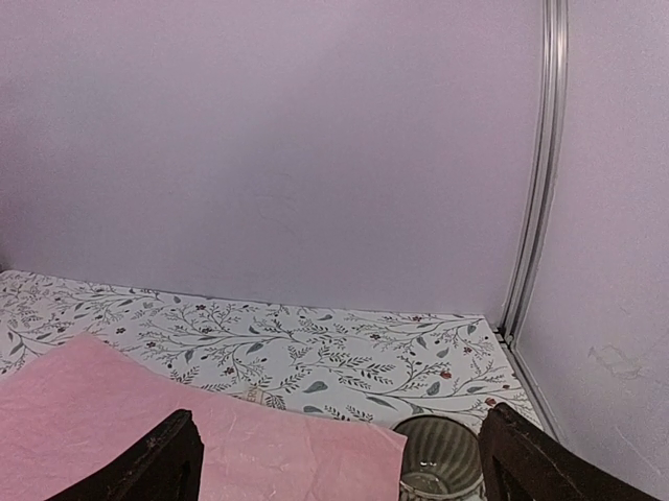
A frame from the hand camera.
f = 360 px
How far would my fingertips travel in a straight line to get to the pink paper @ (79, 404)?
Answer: approximately 16.4 inches
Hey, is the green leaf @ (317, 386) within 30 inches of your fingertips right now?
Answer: yes
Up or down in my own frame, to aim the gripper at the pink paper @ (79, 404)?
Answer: down
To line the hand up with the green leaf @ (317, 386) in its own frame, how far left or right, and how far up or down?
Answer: left 0.9 inches, down 9.7 inches
